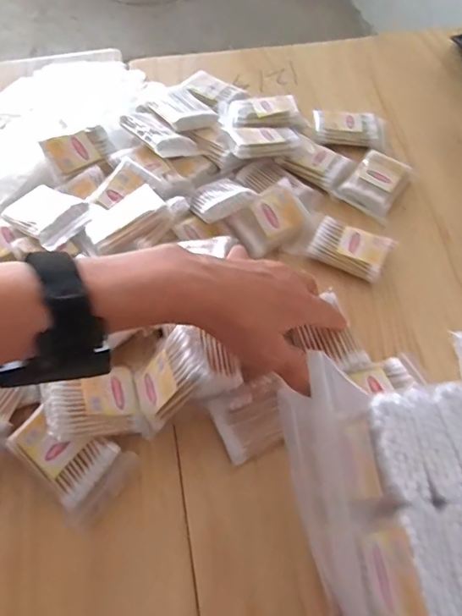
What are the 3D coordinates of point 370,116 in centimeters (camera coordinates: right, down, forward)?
(16.5, -22.8, 56.4)

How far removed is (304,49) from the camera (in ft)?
2.173

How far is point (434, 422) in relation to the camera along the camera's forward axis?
24.4 cm

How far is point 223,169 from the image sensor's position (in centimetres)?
51.8

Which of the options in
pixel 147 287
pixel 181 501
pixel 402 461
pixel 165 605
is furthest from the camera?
pixel 181 501

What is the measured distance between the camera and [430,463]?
9.20 inches

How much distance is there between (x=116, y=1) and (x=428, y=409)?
193.3 centimetres

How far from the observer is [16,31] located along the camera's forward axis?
163.1 centimetres

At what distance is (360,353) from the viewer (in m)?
0.411

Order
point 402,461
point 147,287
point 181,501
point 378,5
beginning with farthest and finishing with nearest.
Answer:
point 378,5 → point 181,501 → point 147,287 → point 402,461

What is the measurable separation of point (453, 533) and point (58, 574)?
10.65 inches

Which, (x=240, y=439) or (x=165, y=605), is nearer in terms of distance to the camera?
(x=165, y=605)

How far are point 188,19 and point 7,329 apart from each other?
180.6cm

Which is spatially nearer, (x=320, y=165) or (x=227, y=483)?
(x=227, y=483)

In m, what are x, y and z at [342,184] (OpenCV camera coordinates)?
(0.122, -0.136, 0.521)

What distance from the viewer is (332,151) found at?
0.530 m

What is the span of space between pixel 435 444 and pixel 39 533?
0.942 feet

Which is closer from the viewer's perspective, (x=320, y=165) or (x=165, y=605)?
(x=165, y=605)

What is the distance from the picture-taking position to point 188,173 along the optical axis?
51.4 centimetres

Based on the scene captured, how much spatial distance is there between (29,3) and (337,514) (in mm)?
2006

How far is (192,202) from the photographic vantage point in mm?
451

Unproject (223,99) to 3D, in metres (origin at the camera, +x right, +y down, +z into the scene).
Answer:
(-0.009, -0.253, 0.576)

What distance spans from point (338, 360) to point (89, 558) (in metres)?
0.246
